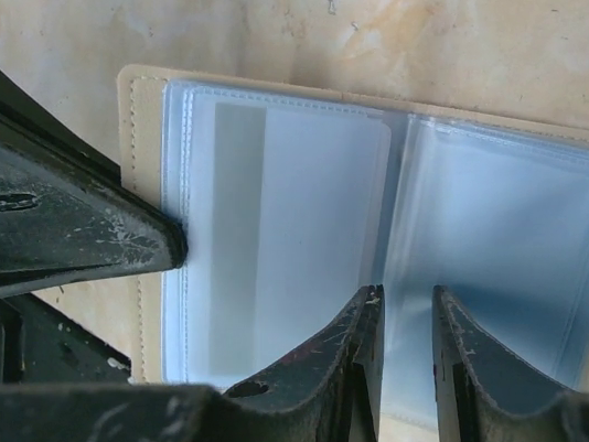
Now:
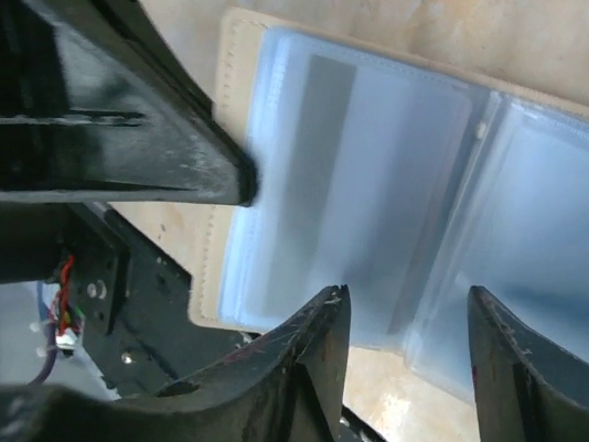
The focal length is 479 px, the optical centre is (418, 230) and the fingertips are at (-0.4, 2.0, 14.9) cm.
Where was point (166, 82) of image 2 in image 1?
[56, 155]
